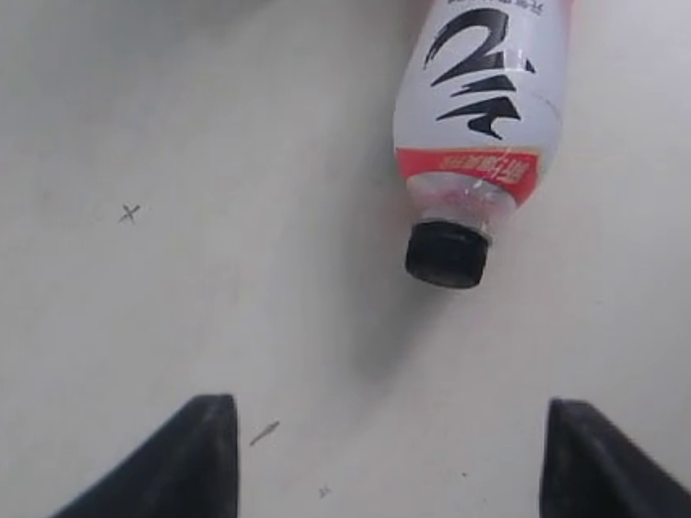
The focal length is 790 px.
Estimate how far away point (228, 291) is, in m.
0.325
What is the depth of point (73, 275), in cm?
31.9
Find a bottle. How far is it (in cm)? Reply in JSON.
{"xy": [480, 102], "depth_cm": 28.8}
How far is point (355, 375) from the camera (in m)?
0.322
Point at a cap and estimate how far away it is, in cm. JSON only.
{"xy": [448, 254], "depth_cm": 29.3}
